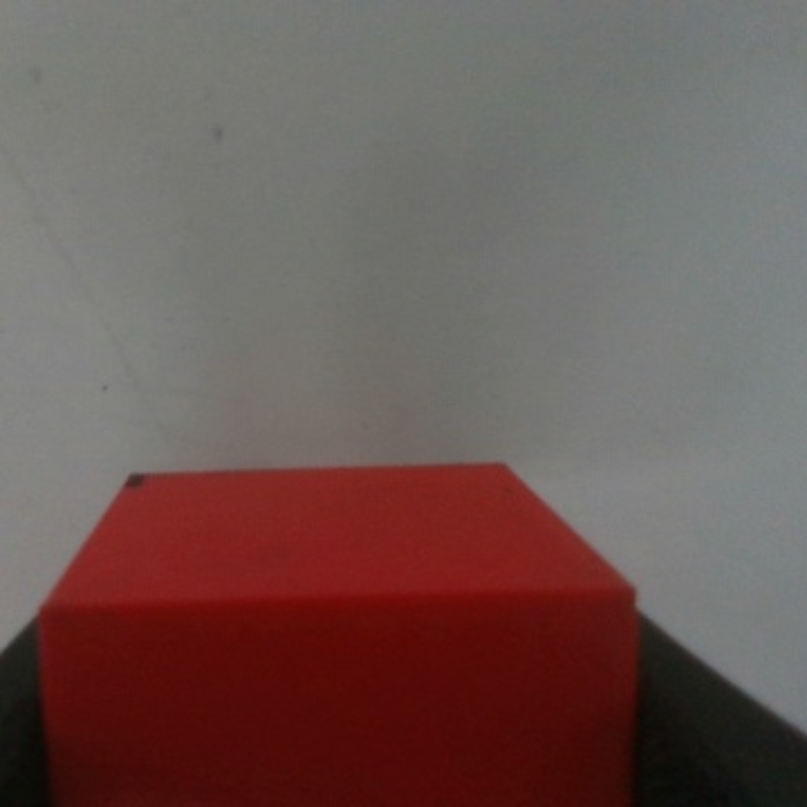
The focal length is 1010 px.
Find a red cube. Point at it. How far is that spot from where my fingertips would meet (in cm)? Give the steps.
Where the fingertips would meet: at (331, 668), depth ≈ 11.9 cm
Red cube: at (339, 628), depth ≈ 9.7 cm
Ahead = object depth - fingertip depth = 9.7 - 11.9 = -2.2 cm
Right of the fingertips ≈ 0.0 cm
Down from the fingertips ≈ -1.0 cm
Total distance = sqrt(ahead^2 + right^2 + down^2) = sqrt((-2.2)^2 + 0.0^2 + (-1.0)^2) = 2.4 cm
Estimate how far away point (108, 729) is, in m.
0.10
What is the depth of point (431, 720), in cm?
9.8
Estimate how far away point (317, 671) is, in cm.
9.7
